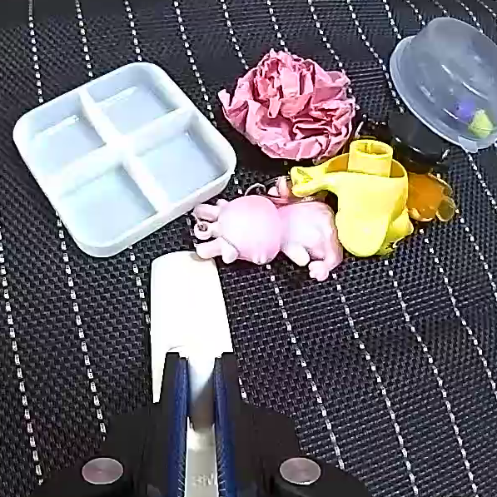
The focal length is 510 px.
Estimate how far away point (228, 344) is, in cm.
14.0
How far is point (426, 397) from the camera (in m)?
0.14
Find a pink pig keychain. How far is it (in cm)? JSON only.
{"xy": [252, 228], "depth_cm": 14.8}
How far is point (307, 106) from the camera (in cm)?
15.9
